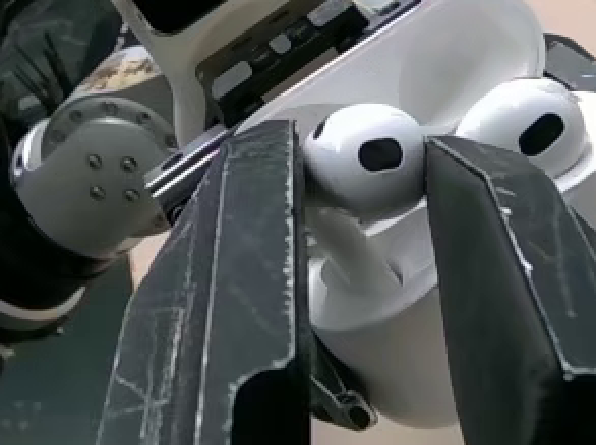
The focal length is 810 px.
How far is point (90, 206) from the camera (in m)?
0.28
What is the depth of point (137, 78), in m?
0.26
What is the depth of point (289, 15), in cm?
18.3
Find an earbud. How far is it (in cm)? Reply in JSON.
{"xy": [531, 118], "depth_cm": 12.7}
